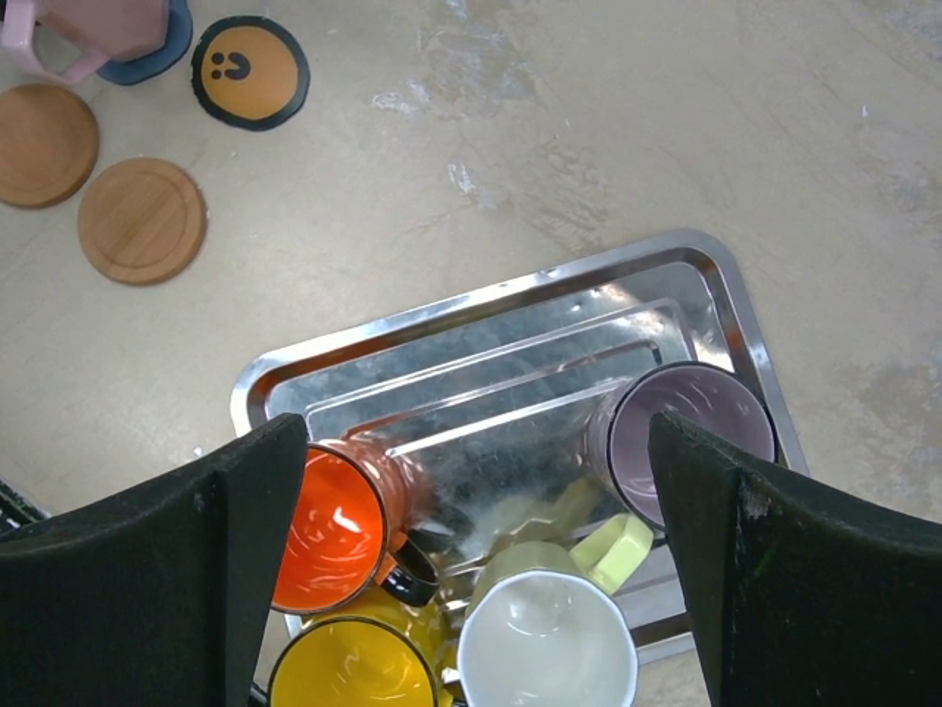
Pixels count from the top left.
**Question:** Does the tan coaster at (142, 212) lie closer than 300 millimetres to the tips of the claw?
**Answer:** No

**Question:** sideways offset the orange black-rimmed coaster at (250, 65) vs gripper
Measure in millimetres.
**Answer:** That's 165 millimetres to the left.

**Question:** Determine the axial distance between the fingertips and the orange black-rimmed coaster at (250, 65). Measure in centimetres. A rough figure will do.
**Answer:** Estimated 35 centimetres.

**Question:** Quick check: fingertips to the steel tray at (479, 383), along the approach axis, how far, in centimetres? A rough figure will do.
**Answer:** 15 centimetres in the pointing direction.

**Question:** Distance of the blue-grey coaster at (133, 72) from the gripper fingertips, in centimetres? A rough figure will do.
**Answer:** About 43 centimetres from the blue-grey coaster at (133, 72).

